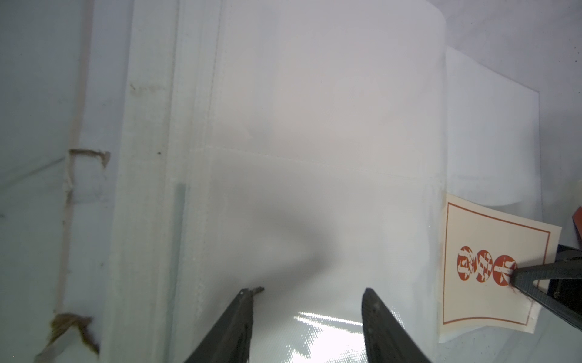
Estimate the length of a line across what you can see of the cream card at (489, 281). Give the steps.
Real size ~ 9.5 cm
Endpoints: (481, 325), (503, 213)
Size in the image = sqrt((503 - 481)**2 + (325 - 213)**2) = 114 px
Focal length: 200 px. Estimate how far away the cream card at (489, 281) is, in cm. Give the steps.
Depth = focal length * real size / size in the image = 200 * 9.5 / 114 = 16.7 cm
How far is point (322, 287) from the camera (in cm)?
10.6
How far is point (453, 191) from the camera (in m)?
0.162
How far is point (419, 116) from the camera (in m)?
0.140
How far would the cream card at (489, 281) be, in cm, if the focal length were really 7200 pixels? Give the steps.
Depth = focal length * real size / size in the image = 7200 * 9.5 / 114 = 600.0 cm
